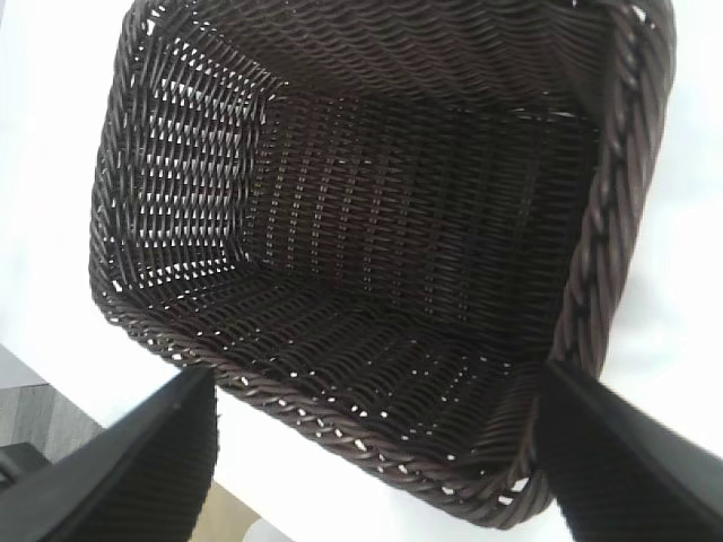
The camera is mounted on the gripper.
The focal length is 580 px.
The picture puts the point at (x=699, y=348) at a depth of 11in.
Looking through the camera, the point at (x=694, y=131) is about 11in away.
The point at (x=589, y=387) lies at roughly 4in from the camera.
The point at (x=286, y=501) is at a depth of 15in.
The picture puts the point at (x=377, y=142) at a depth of 14in.
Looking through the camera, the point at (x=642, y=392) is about 11in away.
